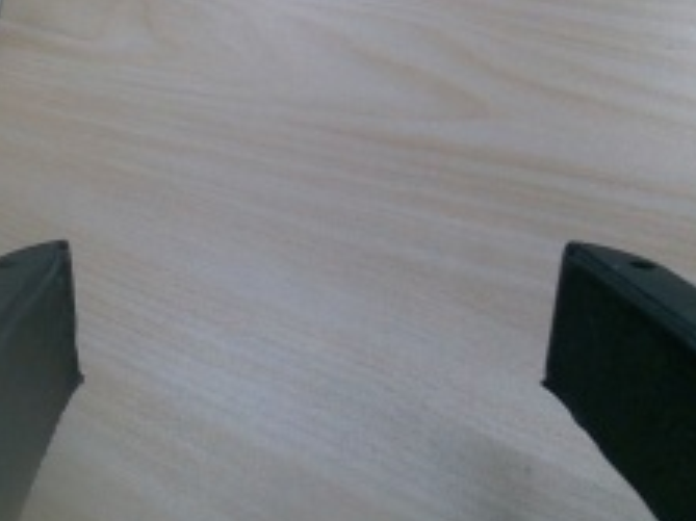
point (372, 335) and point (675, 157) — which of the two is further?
point (675, 157)

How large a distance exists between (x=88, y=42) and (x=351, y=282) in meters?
0.127

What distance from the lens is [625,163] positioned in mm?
174

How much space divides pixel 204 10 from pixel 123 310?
0.111 meters

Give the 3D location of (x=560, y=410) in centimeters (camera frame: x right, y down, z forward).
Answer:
(4.1, 3.0, 14.3)

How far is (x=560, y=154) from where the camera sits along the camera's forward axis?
17.6cm

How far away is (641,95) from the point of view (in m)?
0.186

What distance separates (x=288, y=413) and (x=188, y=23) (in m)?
0.136

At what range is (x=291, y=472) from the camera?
0.137 m

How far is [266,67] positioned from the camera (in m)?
0.200

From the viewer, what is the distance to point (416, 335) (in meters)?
0.152

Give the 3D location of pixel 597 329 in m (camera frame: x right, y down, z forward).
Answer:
(0.032, 0.009, 0.093)

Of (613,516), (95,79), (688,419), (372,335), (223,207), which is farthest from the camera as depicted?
(95,79)

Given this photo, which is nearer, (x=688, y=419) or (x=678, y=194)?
(x=688, y=419)

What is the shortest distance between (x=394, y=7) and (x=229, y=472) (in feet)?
0.480

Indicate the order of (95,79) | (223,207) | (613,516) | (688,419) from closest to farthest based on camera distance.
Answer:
(688,419)
(613,516)
(223,207)
(95,79)

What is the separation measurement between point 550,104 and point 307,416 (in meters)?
0.105

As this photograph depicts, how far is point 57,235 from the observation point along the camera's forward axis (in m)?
0.171

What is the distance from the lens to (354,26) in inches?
8.14

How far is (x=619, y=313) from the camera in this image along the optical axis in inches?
3.50

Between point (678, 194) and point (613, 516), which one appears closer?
point (613, 516)

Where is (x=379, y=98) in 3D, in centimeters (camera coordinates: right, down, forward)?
(0.8, -4.5, 19.0)

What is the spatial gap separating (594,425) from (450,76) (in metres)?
0.122
